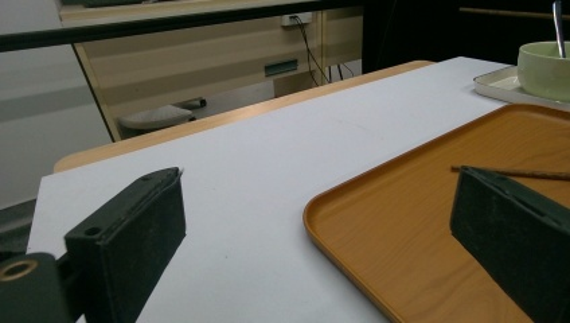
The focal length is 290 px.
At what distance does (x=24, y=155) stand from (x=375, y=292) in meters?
1.411

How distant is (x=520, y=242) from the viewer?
0.071 meters

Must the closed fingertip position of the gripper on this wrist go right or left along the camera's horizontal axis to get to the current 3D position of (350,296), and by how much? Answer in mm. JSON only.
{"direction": "right", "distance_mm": 31}

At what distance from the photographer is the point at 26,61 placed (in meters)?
1.007

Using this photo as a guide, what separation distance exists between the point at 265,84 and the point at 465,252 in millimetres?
2422

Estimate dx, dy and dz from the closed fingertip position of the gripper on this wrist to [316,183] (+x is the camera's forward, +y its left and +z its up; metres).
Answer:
(0.174, -0.021, -0.014)

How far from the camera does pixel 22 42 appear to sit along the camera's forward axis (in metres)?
0.758

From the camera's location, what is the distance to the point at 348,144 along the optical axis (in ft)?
1.148

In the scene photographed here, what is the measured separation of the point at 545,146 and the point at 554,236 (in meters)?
0.337

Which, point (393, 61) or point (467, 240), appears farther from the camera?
point (393, 61)

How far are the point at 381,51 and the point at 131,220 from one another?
1632 mm

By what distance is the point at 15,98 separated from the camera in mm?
1031

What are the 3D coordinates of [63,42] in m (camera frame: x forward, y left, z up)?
(0.812, 0.622, 0.334)

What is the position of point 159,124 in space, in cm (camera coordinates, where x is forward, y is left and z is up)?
(175.3, 76.1, 22.3)

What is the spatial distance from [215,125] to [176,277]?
0.300 metres

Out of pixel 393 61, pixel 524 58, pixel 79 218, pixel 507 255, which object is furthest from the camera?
pixel 393 61

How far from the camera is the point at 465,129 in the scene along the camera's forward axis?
346 mm

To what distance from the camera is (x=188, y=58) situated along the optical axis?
4.304 feet

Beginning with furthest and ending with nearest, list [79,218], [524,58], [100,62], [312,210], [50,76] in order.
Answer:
[100,62] → [50,76] → [524,58] → [79,218] → [312,210]

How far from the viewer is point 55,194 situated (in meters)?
0.298

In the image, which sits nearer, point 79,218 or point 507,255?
point 507,255

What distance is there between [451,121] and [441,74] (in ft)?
0.733

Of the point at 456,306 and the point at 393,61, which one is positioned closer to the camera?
the point at 456,306

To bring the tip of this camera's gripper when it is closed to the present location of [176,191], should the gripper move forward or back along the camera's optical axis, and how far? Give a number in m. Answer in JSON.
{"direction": "back", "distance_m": 0.026}

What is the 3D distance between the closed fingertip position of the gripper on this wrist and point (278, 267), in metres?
0.115

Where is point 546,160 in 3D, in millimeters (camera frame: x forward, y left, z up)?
(290, -261, 1)

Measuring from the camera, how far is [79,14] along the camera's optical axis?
1.031 metres
